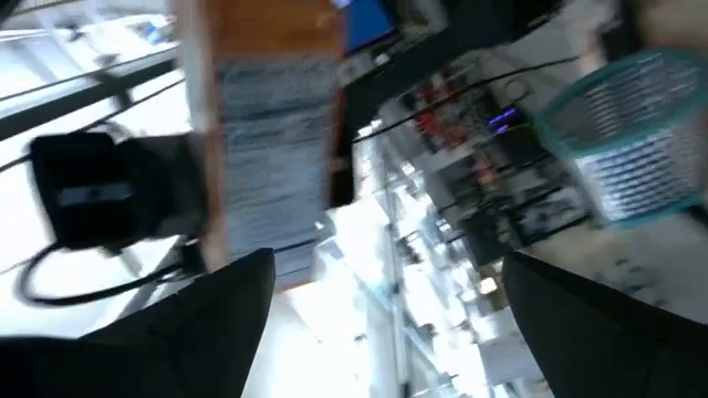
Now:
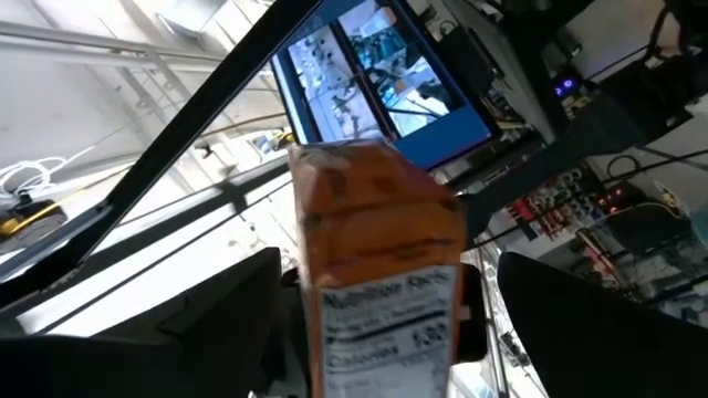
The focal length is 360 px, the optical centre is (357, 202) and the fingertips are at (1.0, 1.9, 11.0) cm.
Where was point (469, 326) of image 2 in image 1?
[343, 176]
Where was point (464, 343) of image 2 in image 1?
[338, 189]
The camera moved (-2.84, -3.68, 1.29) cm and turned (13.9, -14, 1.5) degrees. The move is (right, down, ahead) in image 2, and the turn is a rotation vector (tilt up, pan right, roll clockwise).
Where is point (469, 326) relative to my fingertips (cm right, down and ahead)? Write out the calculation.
Match in image 1: (343, 176)
Lens distortion: small
With the camera's turn undone = (343, 176) rotated by (-13.9, 14, -1.5) degrees = (433, 264)
Disparity in y = 264 - 326 = -62 px
Pixels from centre = 264 - 202 = 62 px
Depth = (focal length * move down - pixels from centre * move ahead) / disparity = (360 * (-3.68) - 62 * 1.29) / (-62) = (-1324.8 - 79.98) / (-62) = -1404.78 / (-62) = 22.7 cm
Right of the camera = (x - centre x) * depth / focal length = (469 - 357) * 22.7 / 360 = 7.1 cm
Down from the camera = (y - centre y) * depth / focal length = (326 - 202) * 22.7 / 360 = 7.8 cm
Offset = (right, down, depth) - fingertips = (7.1, 7.8, 22.7) - (1.0, 1.9, 11.0) = (6.1, 5.9, 11.7) cm
Would the fingertips close on that exact spot? no
